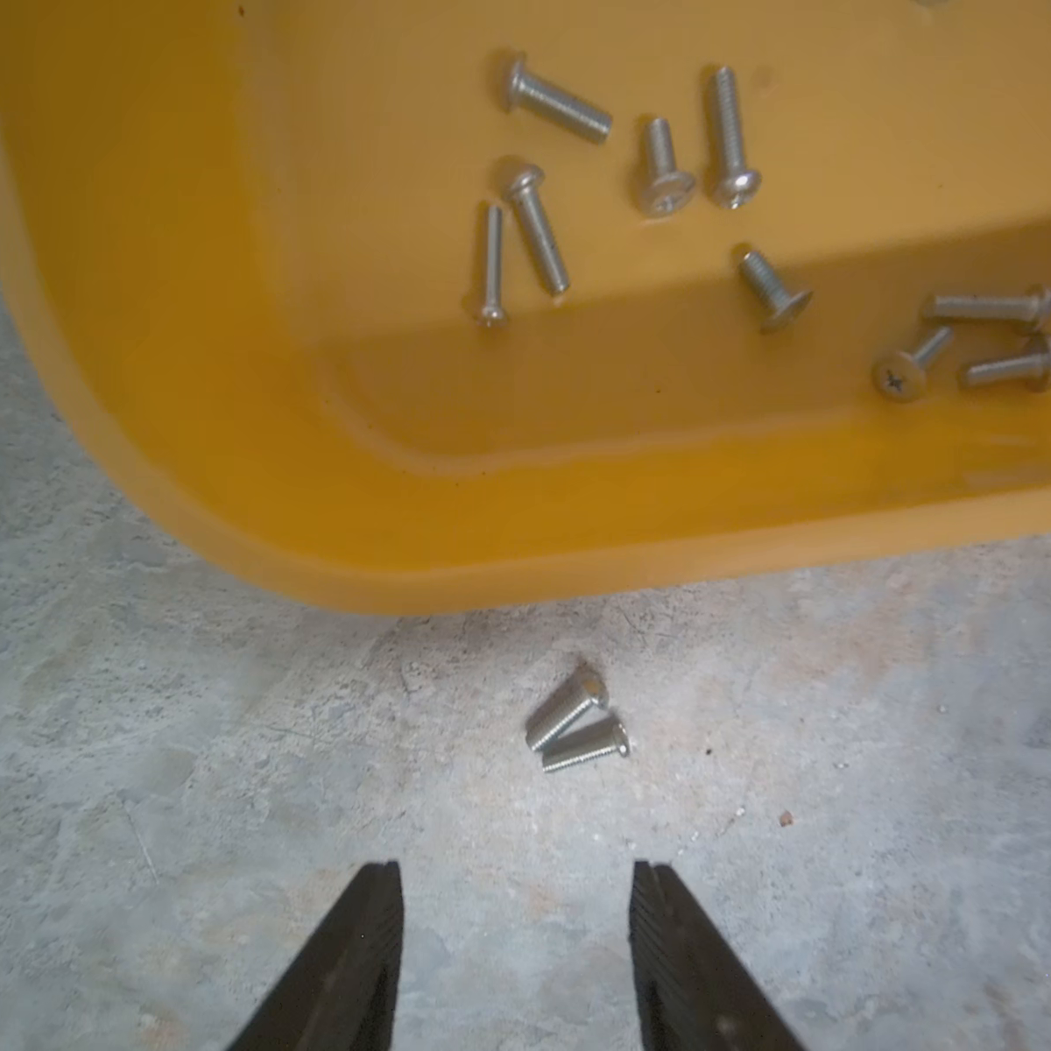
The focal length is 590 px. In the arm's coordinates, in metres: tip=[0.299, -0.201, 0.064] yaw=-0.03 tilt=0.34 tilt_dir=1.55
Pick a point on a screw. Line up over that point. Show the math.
Screw: pixel (533, 93)
Where the gripper would land: (524, 733)
Error right in the image ≈ 0.002 m
Error up in the image ≈ 0.132 m
Image right, in the arm's axes = (cos(yaw), sin(yaw)) = (cos(-0.03), sin(-0.03)) = (1.000, -0.030)
Image up, in the arm's axes = (-sin(yaw), cos(yaw)) = (0.030, 1.000)
Move = error right × image right + error up × image up = 0.002 × (1.000, -0.030) + 0.132 × (0.030, 1.000) = (0.006, 0.132) m
New position = tip + move = (0.299, -0.201) + (0.006, 0.132) = (0.305, -0.069) m
Length of the move = √(0.006² + 0.132²) = 0.132 m
Lined up before moving (within 0.02 m)? 0.132 ≥ 0.02, so no
